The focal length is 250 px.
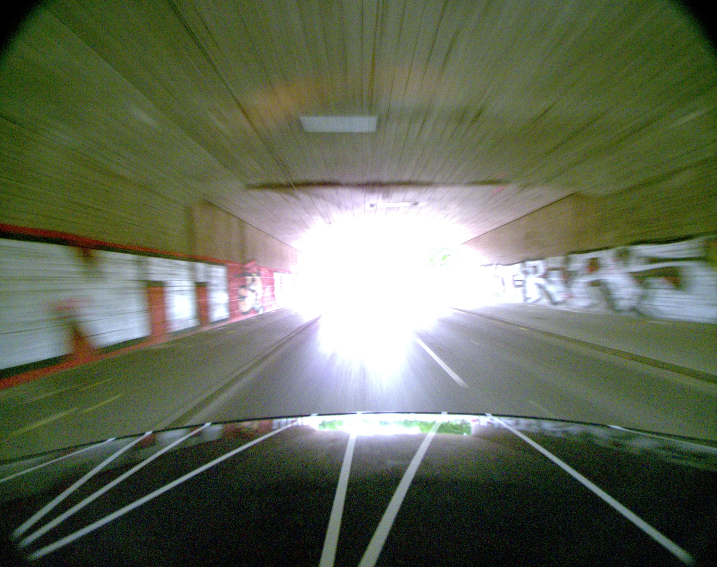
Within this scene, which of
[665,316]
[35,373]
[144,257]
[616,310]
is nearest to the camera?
[35,373]

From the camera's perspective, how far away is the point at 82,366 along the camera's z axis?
16.2 feet

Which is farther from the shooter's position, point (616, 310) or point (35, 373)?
point (616, 310)

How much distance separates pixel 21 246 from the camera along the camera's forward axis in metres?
4.13

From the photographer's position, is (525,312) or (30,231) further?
(525,312)

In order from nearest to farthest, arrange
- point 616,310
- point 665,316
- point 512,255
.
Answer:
point 665,316 < point 616,310 < point 512,255

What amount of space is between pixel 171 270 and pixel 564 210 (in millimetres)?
14549

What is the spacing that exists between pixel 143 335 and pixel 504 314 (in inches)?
494

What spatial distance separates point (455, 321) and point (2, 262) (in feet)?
37.7

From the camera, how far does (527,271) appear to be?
1292cm

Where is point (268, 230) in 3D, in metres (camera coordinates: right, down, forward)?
(-5.03, -3.05, 13.78)

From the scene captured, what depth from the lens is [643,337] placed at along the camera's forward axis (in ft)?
20.2

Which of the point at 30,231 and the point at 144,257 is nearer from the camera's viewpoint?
the point at 30,231

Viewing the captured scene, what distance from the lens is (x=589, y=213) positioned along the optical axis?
364 inches

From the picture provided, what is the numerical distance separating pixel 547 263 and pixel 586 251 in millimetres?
2069

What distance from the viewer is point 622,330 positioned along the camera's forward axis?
7.01 m

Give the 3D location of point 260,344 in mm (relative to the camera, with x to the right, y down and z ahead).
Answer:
(-2786, 1615, 7025)

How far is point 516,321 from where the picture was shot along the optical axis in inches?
364

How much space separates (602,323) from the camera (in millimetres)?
7930

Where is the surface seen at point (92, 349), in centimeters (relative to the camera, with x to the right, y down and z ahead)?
(-543, 127, 512)

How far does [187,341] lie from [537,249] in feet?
48.9

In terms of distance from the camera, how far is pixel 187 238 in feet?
26.6

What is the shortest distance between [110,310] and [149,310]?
101cm
